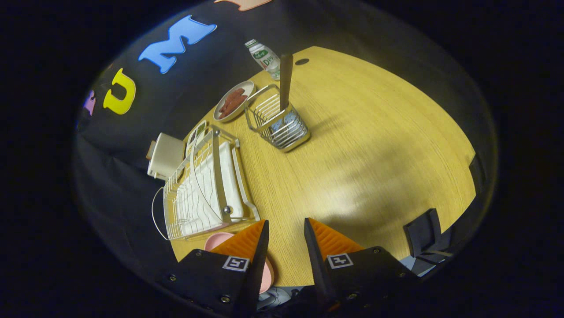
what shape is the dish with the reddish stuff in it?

Oval

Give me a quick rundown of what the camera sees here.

A gripper with orange-and-black fingers is over a light wood table. A white rack, a wire basket, a dish with something reddish in it and a bottle sit toward the left and far side. Big colored letters are on the dark surface behind.

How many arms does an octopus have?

Eight

Which is closer to the camera if you compare pixel [295, 142] and the point at pixel [165, 154]? Reply in plain English.

Pixel [295, 142] sits closer.

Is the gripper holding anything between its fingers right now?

No, the gap between the fingers is empty.

